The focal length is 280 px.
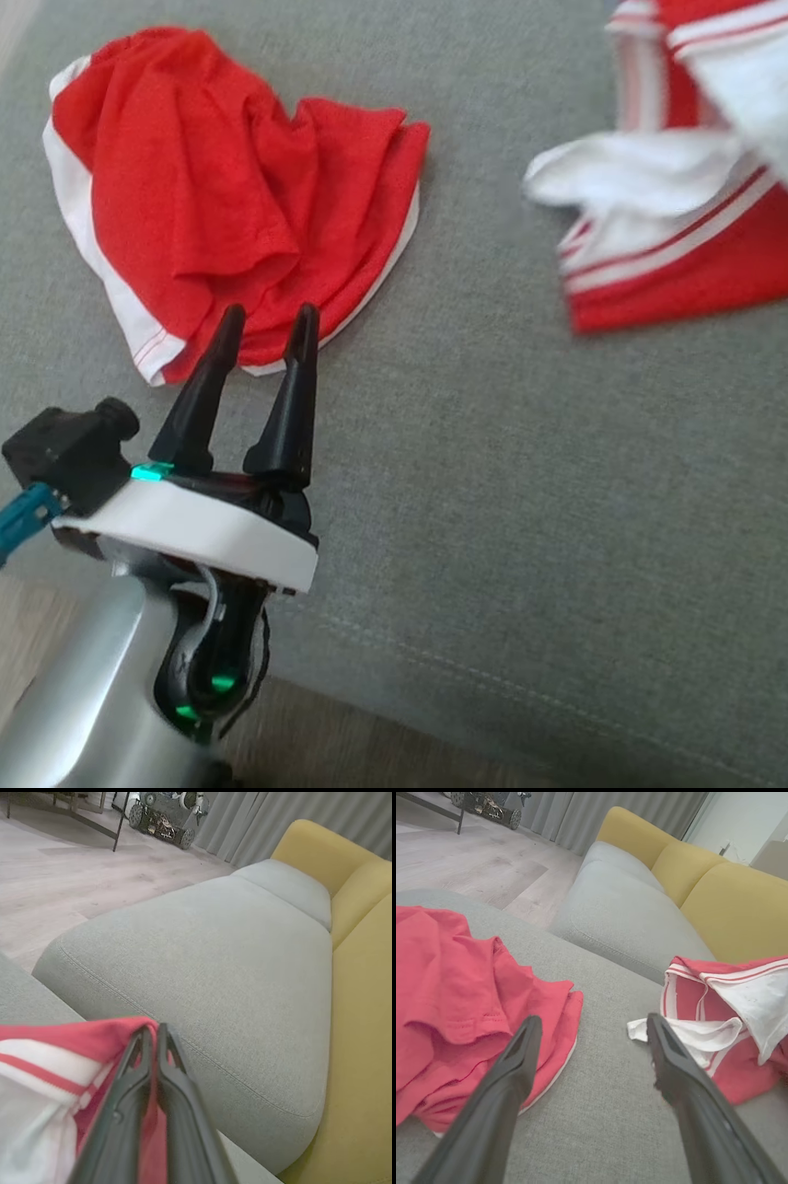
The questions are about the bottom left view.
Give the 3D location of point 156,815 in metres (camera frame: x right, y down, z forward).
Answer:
(-0.395, -1.686, 2.788)

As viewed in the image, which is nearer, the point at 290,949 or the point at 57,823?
the point at 290,949

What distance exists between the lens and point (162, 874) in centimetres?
206.5

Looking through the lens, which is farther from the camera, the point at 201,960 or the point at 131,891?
the point at 131,891

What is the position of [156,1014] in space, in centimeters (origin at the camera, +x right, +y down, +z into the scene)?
(-6.1, 4.0, 42.6)

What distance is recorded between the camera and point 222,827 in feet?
10.645

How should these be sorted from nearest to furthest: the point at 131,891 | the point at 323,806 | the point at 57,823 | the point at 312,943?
the point at 312,943 < the point at 131,891 < the point at 57,823 < the point at 323,806

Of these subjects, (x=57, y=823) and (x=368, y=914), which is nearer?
(x=368, y=914)

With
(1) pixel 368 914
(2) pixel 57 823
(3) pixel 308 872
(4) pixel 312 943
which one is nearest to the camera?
(4) pixel 312 943

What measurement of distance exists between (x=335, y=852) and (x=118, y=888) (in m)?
1.655

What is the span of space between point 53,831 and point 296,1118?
2171mm

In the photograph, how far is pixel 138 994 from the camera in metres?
0.436

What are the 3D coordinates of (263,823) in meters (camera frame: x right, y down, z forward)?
(0.680, -1.697, 3.116)

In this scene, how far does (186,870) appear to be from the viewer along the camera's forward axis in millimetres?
2411

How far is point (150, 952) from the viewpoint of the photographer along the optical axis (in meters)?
0.502

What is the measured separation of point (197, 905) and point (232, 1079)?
0.511m

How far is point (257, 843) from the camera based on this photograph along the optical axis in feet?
10.520

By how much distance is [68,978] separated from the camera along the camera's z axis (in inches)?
17.25

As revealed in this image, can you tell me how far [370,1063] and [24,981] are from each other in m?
0.545

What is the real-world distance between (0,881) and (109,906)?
0.483 meters

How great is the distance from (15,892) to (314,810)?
2918 mm

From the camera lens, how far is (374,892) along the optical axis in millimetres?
1289

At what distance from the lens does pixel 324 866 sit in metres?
2.302
